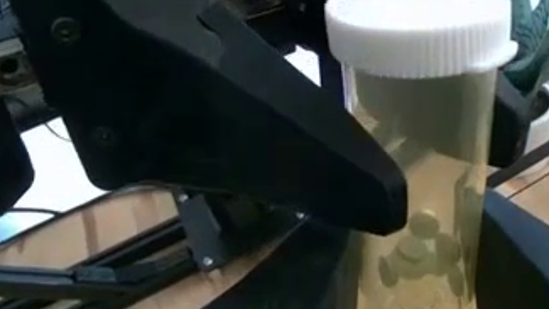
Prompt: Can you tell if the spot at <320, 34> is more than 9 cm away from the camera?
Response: yes

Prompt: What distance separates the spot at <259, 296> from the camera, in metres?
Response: 0.067 m

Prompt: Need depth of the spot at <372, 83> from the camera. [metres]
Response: 0.081 m

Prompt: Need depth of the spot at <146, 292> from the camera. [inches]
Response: 23.6 in

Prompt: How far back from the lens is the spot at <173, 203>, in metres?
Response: 0.697 m

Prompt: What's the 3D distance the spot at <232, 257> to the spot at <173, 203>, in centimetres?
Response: 13.7 cm

